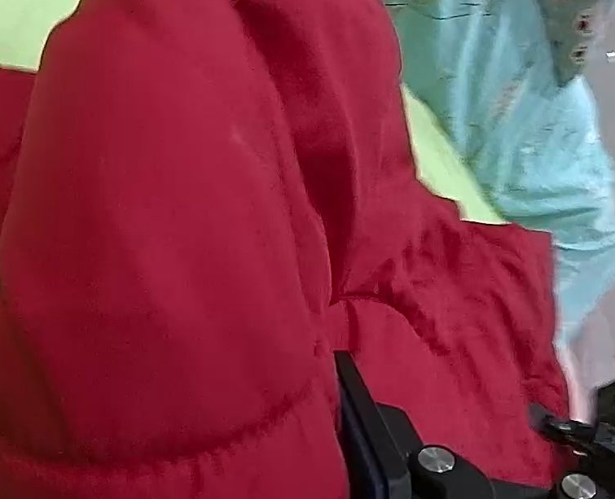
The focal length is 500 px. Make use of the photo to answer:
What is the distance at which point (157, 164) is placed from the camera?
0.211 feet

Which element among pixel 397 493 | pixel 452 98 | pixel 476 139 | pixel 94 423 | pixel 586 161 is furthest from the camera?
pixel 586 161

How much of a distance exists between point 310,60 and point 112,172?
0.211 ft

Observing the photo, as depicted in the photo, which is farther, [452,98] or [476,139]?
[476,139]

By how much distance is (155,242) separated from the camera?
6.1 centimetres

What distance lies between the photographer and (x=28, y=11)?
224 mm

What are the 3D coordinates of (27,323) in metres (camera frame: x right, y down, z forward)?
(-0.034, 0.009, 0.054)

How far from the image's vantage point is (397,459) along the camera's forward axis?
0.265 feet

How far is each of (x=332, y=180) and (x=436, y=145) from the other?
2.185ft

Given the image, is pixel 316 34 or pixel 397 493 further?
pixel 316 34

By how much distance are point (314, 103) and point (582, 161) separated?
1.080 m

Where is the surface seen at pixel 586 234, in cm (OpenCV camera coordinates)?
(65.7, -2.8, 104.8)

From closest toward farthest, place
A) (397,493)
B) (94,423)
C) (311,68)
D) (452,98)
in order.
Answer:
1. (94,423)
2. (397,493)
3. (311,68)
4. (452,98)

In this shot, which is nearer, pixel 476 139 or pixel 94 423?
pixel 94 423

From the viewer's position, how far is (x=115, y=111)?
0.064 metres

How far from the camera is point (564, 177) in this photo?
3.220ft

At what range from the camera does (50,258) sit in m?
0.057

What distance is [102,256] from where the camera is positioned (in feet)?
0.190

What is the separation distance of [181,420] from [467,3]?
27.13 inches

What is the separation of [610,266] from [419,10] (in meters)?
0.963

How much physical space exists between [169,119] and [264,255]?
24 millimetres

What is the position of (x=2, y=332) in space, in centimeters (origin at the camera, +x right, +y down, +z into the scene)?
(-3.9, 1.1, 5.6)

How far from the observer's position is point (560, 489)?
0.244 ft
